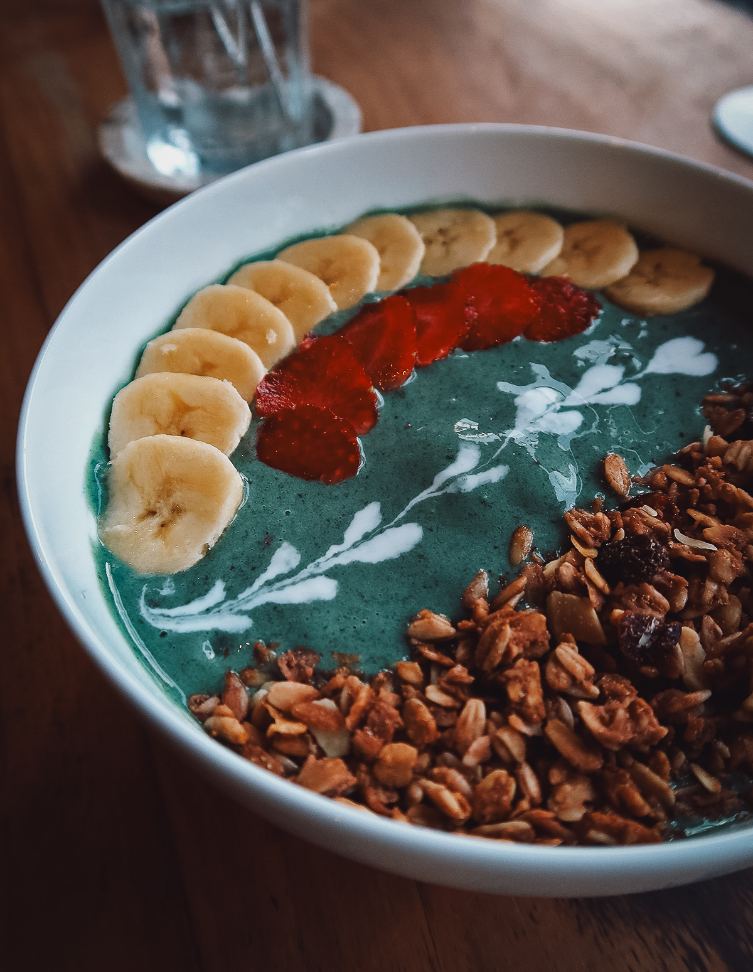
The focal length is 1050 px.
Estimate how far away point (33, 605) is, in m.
0.23
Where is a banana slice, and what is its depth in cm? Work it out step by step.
Location: (167, 502)
Edge pixels: (117, 556), (218, 449)
Size in pixels = sqrt((218 - 117)^2 + (556 - 449)^2) = 147 px
Real size ≈ 3.2 cm
Depth = focal length * real size / size in pixels = 1050 * 3.2 / 147 = 22.9 cm
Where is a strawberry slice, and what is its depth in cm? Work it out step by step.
Location: (320, 383)
Edge pixels: (264, 375), (373, 389)
Size in pixels = sqrt((373 - 264)^2 + (389 - 375)^2) = 110 px
Real size ≈ 2.6 cm
Depth = focal length * real size / size in pixels = 1050 * 2.6 / 110 = 24.8 cm
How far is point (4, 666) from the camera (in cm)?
22.1
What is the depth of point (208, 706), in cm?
20.2
